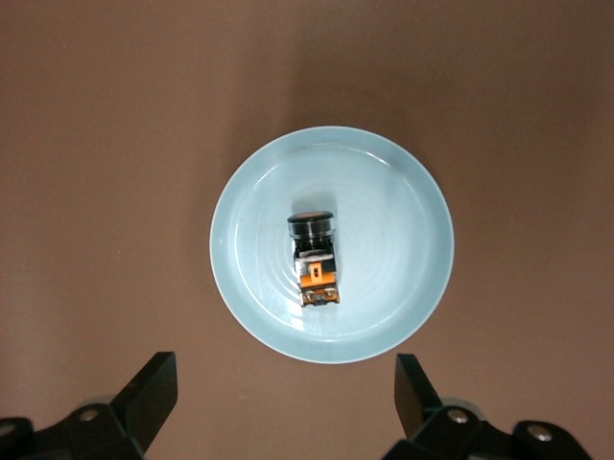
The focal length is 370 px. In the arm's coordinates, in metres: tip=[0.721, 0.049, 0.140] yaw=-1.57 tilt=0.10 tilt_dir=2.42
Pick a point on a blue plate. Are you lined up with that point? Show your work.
Blue plate: pixel (346, 172)
Spot straight below the gripper: (305, 295)
Gap right in the image ≈ 0.031 m
Gap up in the image ≈ 0.088 m
Image right, in the arm's axes = (cos(yaw), sin(yaw)) = (cos(-1.57), sin(-1.57)) = (0.001, -1.000)
Image up, in the arm's axes = (-sin(yaw), cos(yaw)) = (1.000, 0.001)
Move = gap right · image right + gap up · image up = 0.031 · (0.001, -1.000) + 0.088 · (1.000, 0.001) = (0.088, -0.031) m
Target = tip + move = (0.721, 0.049) + (0.088, -0.031) = (0.809, 0.018) m
Length of the move = √(0.088² + (-0.031)²) = 0.093 m
Lined up (within 0.02 m)? 0.093 ≥ 0.02, so no
